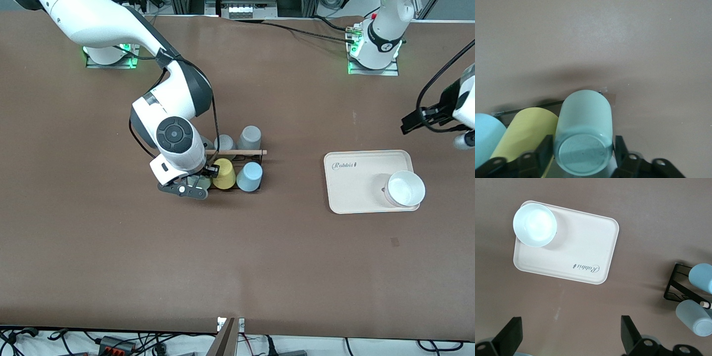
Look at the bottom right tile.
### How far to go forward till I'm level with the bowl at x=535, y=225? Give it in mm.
346 mm

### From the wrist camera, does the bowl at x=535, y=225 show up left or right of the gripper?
left

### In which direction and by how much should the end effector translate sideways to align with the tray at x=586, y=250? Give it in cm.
right by 2.0 cm

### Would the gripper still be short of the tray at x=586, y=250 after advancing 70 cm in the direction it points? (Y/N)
N

